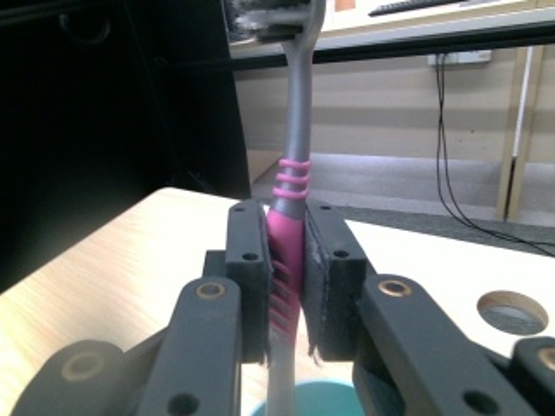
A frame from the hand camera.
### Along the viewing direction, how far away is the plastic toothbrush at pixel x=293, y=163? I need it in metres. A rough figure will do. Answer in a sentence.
Relative to the camera, the plastic toothbrush at pixel x=293, y=163 sits at a depth of 0.09 metres.

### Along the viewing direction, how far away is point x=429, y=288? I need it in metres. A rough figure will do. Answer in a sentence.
Relative to the camera, point x=429, y=288 sits at a depth of 0.37 metres.

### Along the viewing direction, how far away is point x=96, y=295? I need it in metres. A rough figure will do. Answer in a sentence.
Relative to the camera, point x=96, y=295 sits at a depth of 0.45 metres.

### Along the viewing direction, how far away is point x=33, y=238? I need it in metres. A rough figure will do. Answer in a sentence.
Relative to the camera, point x=33, y=238 sits at a depth of 1.19 metres.

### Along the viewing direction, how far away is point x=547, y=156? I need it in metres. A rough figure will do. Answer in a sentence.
Relative to the camera, point x=547, y=156 sits at a depth of 1.30 metres.

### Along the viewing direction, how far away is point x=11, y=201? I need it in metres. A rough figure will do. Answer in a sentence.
Relative to the camera, point x=11, y=201 sits at a depth of 1.12 metres.

